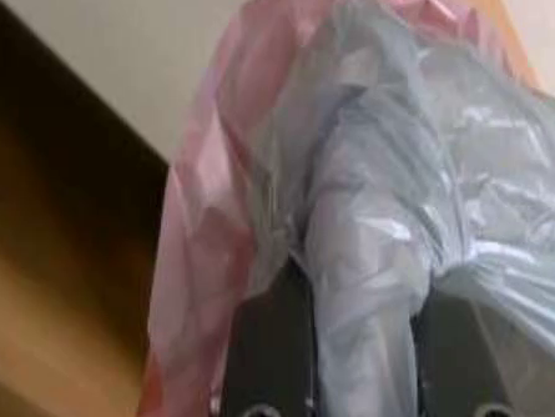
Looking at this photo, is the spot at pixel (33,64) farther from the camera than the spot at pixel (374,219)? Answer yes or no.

yes

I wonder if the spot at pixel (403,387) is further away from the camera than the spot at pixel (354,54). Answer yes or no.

no

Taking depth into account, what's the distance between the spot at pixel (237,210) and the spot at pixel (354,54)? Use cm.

Straight line: 4.0 cm.

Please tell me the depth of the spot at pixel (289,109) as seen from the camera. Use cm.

It's 14.9 cm away.

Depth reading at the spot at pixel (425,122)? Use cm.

It's about 14.1 cm away.

